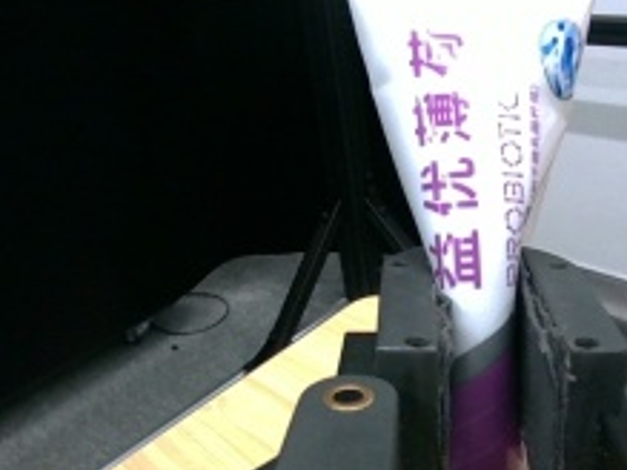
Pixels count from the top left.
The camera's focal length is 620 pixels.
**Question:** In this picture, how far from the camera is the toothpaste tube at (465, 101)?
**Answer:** 0.08 m

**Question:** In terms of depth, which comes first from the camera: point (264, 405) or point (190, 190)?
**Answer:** Point (264, 405)

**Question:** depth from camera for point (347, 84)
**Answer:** 1.29 m

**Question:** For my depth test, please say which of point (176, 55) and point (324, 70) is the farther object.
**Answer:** Point (176, 55)

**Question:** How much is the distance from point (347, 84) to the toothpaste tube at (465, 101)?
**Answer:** 1.24 m

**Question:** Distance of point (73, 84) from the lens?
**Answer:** 1.36 m

